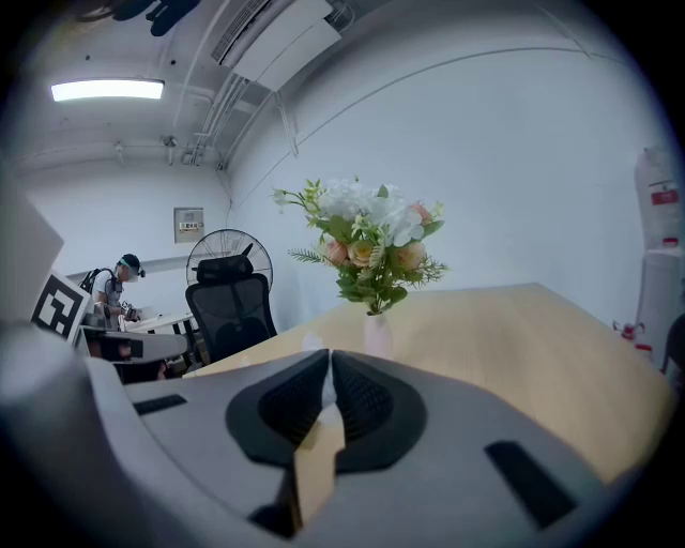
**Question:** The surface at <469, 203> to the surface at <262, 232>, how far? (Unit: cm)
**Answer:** around 190.7 centimeters

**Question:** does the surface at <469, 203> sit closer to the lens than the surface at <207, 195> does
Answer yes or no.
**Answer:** yes

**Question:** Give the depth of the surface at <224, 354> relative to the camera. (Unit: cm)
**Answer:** around 77.2 centimeters

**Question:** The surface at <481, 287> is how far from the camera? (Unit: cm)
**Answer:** around 63.9 centimeters

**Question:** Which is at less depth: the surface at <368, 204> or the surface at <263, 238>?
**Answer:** the surface at <368, 204>

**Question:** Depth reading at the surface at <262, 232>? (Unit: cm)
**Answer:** around 177.9 centimeters

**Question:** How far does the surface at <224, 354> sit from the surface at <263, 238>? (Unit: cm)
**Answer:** around 135.9 centimeters

